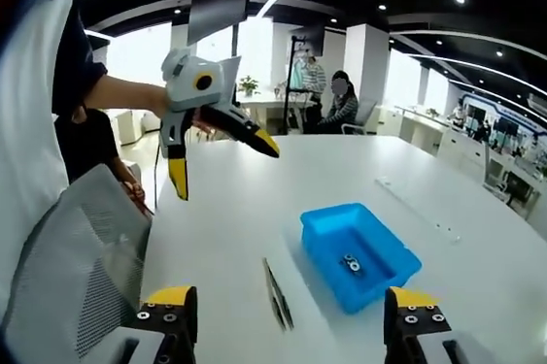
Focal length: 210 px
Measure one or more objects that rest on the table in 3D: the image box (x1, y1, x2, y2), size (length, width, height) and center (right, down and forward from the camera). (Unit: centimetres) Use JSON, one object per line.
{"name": "blue plastic bin", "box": [300, 203, 422, 314], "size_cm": [17.1, 12.9, 5.3], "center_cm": [12.2, 10.3, 27.2]}

